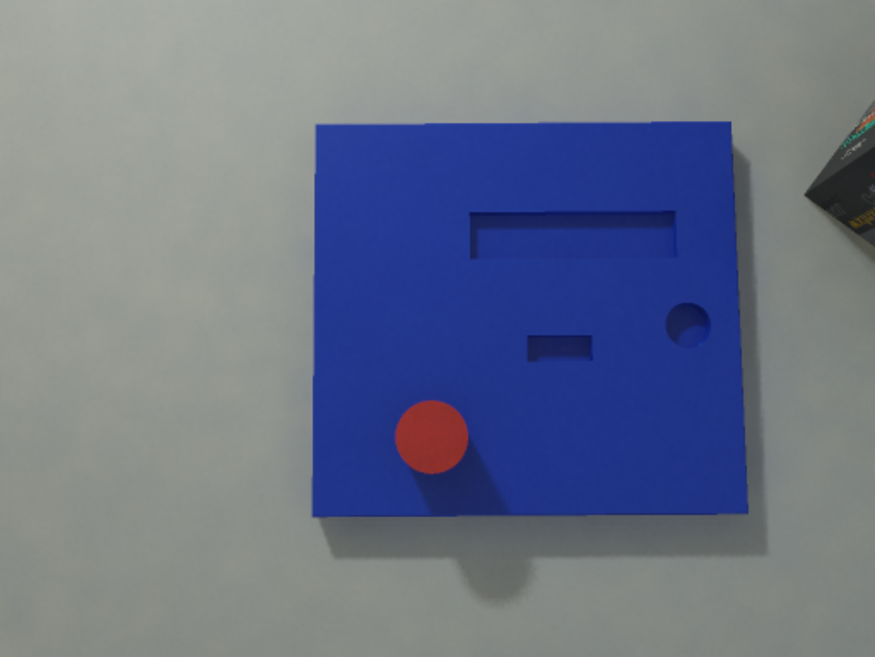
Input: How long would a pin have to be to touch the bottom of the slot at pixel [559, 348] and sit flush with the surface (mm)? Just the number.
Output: 6
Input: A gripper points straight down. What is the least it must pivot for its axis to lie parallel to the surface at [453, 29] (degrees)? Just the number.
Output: 90
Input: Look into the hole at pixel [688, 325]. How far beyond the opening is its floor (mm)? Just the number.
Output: 6
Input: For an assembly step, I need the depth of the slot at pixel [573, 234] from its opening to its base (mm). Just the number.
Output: 5
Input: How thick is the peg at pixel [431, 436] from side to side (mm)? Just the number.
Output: 20
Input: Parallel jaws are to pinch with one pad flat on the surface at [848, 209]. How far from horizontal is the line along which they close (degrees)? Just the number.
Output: 0
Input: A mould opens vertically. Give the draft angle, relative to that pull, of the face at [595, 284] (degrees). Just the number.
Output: 90
